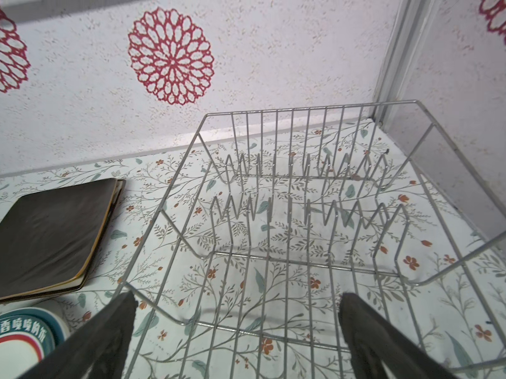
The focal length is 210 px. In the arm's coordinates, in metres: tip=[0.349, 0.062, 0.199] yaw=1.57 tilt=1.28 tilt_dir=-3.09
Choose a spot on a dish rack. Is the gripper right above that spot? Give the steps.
Dish rack: pixel (299, 213)
Spot straight below the gripper: (267, 372)
Gap right in the image ~ 0.072 m
Gap up in the image ~ 0.187 m
Image right, in the arm's axes = (cos(yaw), sin(yaw)) = (cos(1.57), sin(1.57)) = (0.001, 1.000)
Image up, in the arm's axes = (-sin(yaw), cos(yaw)) = (-1.000, 0.001)
Move = gap right * image right + gap up * image up = 0.072 * (0.001, 1.000) + 0.187 * (-1.000, 0.001) = (-0.187, 0.072) m
Target = tip + move = (0.349, 0.062) + (-0.187, 0.072) = (0.162, 0.134) m
Distance to move = sqrt((-0.187)**2 + 0.072**2) = 0.200 m
Lined up (within 0.02 m)? 0.200 >= 0.02, so no
